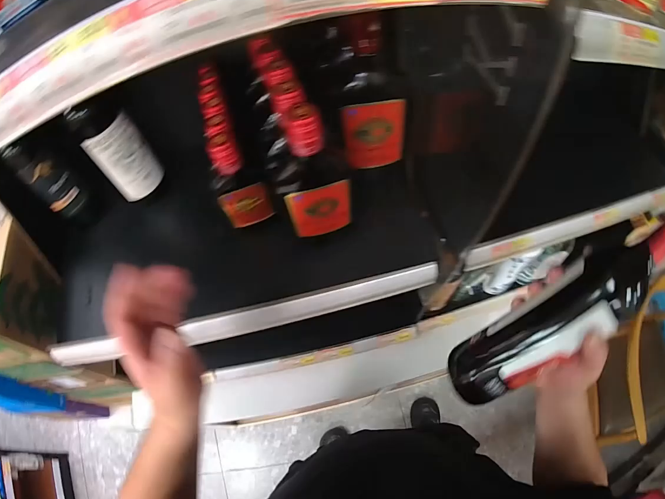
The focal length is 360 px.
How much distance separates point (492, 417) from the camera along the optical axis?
1.299 metres

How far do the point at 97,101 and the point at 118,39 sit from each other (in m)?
0.339

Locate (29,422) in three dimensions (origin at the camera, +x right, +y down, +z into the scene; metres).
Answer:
(-1.621, 0.961, 1.265)

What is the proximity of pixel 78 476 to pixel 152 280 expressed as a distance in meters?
1.728

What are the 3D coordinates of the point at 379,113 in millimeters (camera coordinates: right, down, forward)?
(55, -149, 375)

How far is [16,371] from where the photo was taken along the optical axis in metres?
0.405

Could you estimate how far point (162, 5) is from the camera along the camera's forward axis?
3.94 inches

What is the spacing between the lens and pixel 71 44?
0.313 feet

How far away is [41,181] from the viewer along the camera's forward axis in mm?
377

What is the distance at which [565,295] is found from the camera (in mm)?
259

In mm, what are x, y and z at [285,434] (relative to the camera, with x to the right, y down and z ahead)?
(-176, 755, 1323)

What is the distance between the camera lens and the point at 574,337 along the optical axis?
24.7 centimetres

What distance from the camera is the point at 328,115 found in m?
0.380

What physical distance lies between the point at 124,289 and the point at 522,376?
35.2 centimetres

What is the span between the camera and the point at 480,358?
313mm
